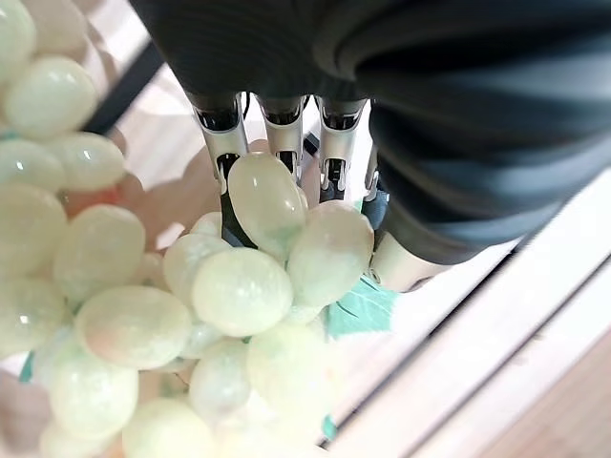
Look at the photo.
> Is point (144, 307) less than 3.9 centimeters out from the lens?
no
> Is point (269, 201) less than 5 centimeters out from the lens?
no
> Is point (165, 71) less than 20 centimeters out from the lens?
yes
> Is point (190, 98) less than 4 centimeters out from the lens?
no
